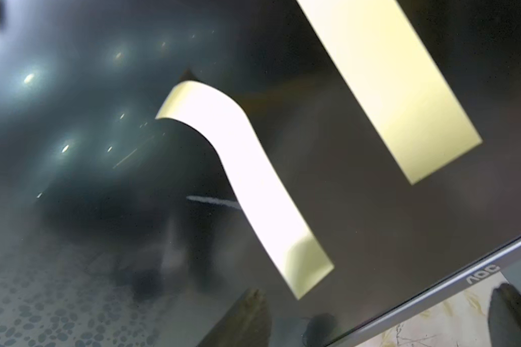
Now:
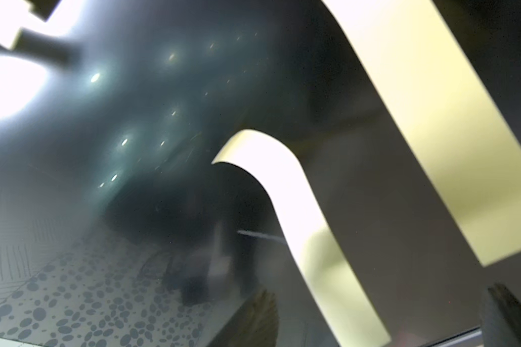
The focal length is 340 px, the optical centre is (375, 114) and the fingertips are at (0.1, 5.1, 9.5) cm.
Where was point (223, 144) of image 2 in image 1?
[165, 98]
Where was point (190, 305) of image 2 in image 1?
[143, 306]
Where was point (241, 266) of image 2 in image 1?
[198, 258]
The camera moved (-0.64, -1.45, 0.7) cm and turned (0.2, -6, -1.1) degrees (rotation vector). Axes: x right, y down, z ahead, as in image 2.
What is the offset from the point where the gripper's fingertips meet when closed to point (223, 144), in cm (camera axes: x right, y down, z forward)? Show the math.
Same point in image 1: (165, 98)
Lens distortion: small
With the camera's turn undone = (165, 98) rotated by (-0.2, 6, 1.1) degrees = (212, 97)
Shift in y = 97 - 144 = -47 px
Pixels from centre = 97 - 114 = -17 px
Depth = (focal length × move down - pixels from centre × move ahead) / shift = (340 × (-1.45) - (-17) × 0.7) / (-47) = (-493 - (-11.9)) / (-47) = -481.1 / (-47) = 10.2 cm
Right of the camera = (x - centre x) × depth / focal length = (223 - 375) × 10.2 / 340 = -4.6 cm
Down from the camera = (y - centre y) × depth / focal length = (144 - 114) × 10.2 / 340 = 0.9 cm
From the fingertips = (right, down, depth) - fingertips = (-4.6, 0.9, 10.2) - (0.1, 5.1, 9.5) = (-4.7, -4.2, 0.7) cm
Would closing now pinch that exact spot? no
